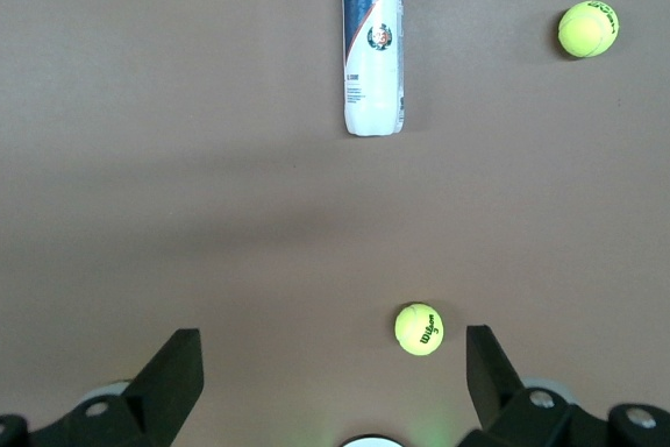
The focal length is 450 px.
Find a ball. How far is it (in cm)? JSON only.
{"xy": [587, 28], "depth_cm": 52.9}
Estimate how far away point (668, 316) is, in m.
0.66
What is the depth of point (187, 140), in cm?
61.2
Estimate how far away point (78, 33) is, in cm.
58.3
